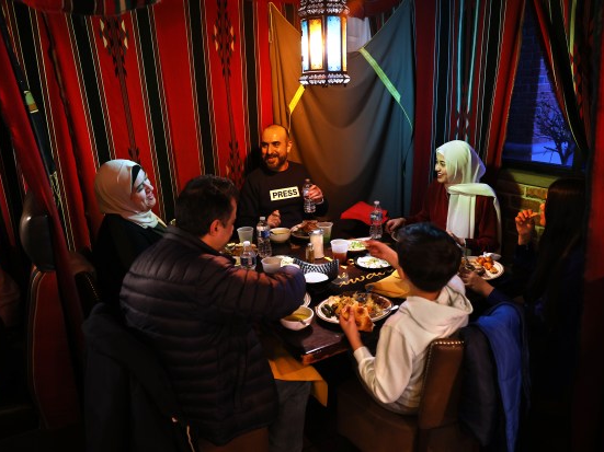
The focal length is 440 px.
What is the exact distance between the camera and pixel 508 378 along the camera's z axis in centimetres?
162

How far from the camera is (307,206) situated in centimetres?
379

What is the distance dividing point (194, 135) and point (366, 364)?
277cm

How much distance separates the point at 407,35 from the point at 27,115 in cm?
326

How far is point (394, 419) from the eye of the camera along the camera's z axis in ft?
6.15

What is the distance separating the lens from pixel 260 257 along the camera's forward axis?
9.43 ft

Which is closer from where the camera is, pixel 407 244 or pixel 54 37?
pixel 407 244

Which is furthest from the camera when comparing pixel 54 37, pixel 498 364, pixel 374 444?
pixel 54 37

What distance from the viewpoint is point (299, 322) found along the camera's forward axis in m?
1.98

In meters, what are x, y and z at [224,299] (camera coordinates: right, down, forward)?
(-0.29, 0.27, 1.61)

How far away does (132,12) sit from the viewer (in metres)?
3.37

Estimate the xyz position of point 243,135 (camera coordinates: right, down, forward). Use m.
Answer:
(-0.55, -0.86, 4.11)

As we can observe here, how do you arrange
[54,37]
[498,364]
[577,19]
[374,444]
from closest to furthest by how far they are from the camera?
1. [498,364]
2. [374,444]
3. [577,19]
4. [54,37]

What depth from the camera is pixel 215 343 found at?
168 cm

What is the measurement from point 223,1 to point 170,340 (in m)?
3.14

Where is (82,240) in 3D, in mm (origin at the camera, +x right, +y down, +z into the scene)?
(-1720, 111, 3401)

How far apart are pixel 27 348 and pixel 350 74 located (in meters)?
3.47

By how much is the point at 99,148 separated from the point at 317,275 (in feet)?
6.99

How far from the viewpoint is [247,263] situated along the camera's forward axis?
2.60 meters

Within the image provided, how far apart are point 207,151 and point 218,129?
0.22 m

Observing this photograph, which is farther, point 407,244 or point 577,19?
point 577,19

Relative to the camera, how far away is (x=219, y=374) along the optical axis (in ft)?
5.63

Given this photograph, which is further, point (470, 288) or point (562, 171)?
point (562, 171)
